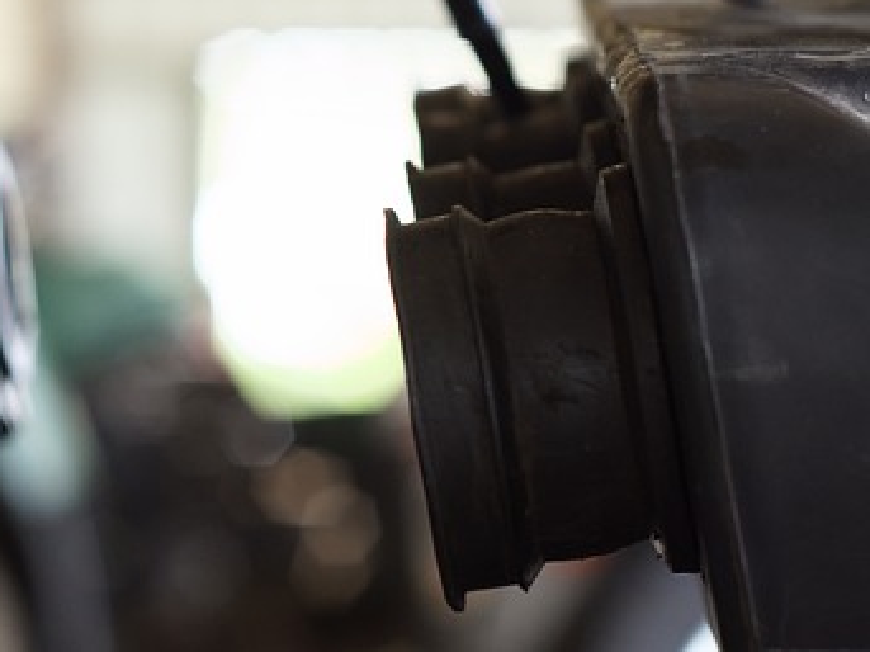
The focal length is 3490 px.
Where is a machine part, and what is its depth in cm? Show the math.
Position in the image: (536, 386)
Edges: (516, 219), (561, 554)
Size in the image = √((561 − 516)² + (554 − 219)²) = 338 px
True size ≈ 4.7 cm
Distance = focal length × true size ÷ size in the image = 3490 × 4.7 ÷ 338 = 48.5 cm
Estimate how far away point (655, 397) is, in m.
0.480
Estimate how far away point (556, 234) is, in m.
0.499
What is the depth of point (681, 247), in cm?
46.5
